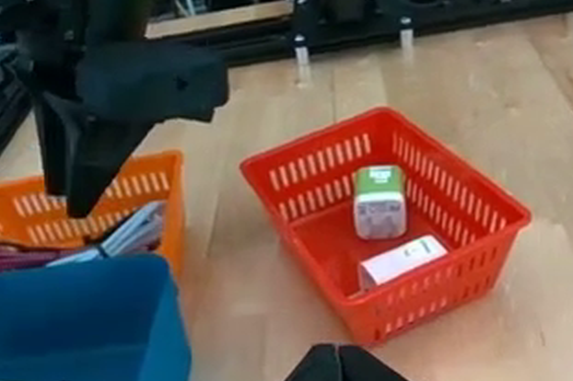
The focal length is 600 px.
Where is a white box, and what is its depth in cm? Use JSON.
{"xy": [400, 260], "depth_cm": 32.0}
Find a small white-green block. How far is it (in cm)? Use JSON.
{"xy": [378, 205], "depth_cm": 38.0}
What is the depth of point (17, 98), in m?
0.663
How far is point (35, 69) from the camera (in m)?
0.323
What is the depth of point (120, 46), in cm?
27.8
